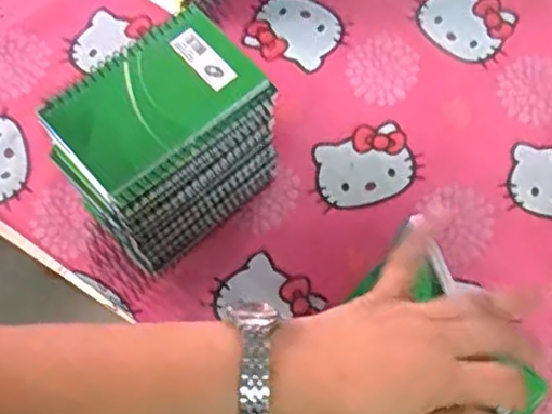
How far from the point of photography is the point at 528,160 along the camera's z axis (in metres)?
0.62

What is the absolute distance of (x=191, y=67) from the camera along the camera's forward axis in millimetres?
507

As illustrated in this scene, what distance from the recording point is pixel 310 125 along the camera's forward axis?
63.0 cm

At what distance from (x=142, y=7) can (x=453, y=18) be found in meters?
0.28

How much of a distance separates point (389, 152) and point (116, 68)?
240 mm

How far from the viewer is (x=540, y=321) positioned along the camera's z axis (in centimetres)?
56.0

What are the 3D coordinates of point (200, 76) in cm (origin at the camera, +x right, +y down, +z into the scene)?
(-5.0, -8.5, 50.6)

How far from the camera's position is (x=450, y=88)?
0.65 m

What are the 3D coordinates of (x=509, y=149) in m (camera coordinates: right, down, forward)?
(0.193, -0.046, 0.627)

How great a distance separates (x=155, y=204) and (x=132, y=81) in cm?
8.2

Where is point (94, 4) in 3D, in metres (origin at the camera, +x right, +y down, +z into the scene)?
(-0.162, -0.178, 0.686)

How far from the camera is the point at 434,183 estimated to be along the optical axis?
2.007 feet

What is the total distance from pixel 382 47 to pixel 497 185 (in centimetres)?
15.9

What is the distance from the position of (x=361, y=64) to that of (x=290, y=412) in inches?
14.83

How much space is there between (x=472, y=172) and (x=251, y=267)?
0.20 meters

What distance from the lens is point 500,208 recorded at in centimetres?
60.6

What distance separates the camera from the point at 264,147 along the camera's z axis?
558 millimetres

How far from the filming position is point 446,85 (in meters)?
0.65
